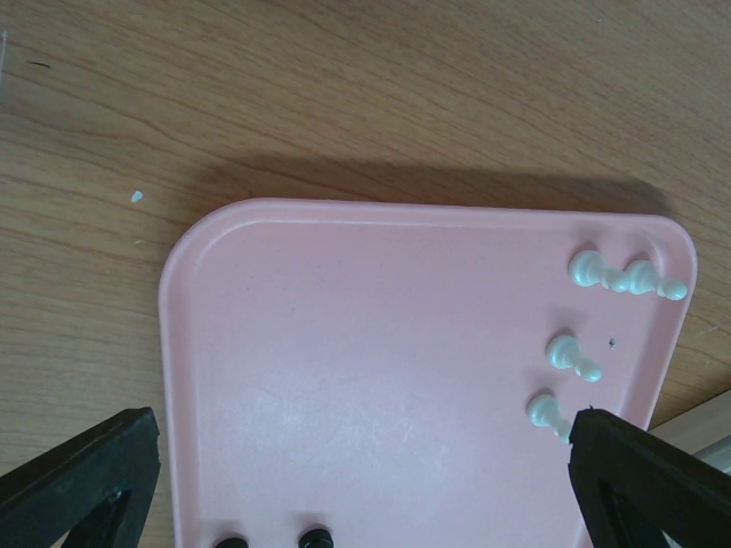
<question>How far does the camera sit from the spot at (123, 104)? Answer in a sentence.</question>
<answer>The spot at (123, 104) sits 13 cm from the camera.</answer>
<question>Looking at this photo, what's the depth of the spot at (126, 522)? Answer in a sentence.</question>
<answer>The spot at (126, 522) lies at roughly 8 cm from the camera.</answer>
<question>If you stretched a string from the spot at (56, 438) straight to the spot at (255, 400), how long would it be? Answer in a sentence.</question>
<answer>The actual distance between the spot at (56, 438) and the spot at (255, 400) is close to 7 cm.</answer>
<question>Would you say the spot at (130, 435) or the spot at (347, 464) is farther from the camera? Answer in a sentence.</question>
<answer>Ranking the spot at (130, 435) and the spot at (347, 464) by depth, the farther comes out as the spot at (347, 464).</answer>
<question>The spot at (123, 104) and the spot at (266, 114): distance? Answer in a sentence.</question>
<answer>A straight line from the spot at (123, 104) to the spot at (266, 114) would be 4 cm long.</answer>
<question>Compute the depth of the spot at (266, 114) in camera coordinates. Answer in a sentence.</question>
<answer>Measured from the camera, the spot at (266, 114) is 14 cm away.</answer>
